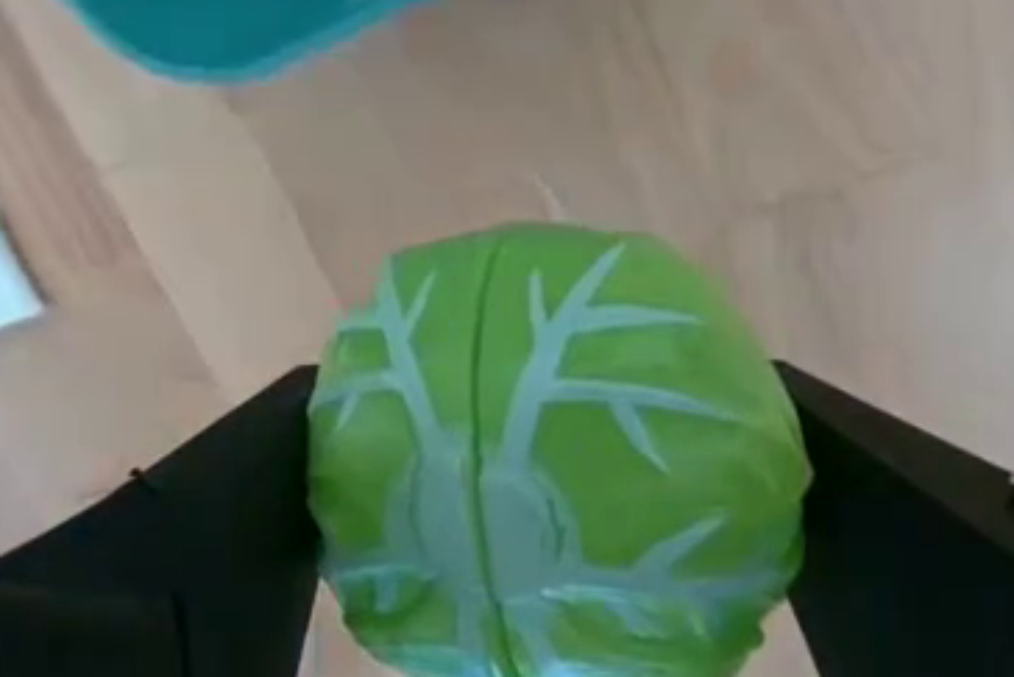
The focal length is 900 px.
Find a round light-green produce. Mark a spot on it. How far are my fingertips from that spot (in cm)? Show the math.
Where the fingertips would meet: at (539, 401), depth: about 10.9 cm
Round light-green produce: at (564, 463), depth: about 7.3 cm
Ahead = object depth - fingertip depth = 7.3 - 10.9 = -3.6 cm
Right of the fingertips: about -0.1 cm
Down from the fingertips: about -0.1 cm
Distance = sqrt(ahead^2 + right^2 + down^2) = sqrt((-3.6)^2 + (-0.1)^2 + (-0.1)^2) = 3.6 cm
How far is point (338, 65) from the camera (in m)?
0.203
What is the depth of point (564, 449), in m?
0.073
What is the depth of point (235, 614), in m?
0.069
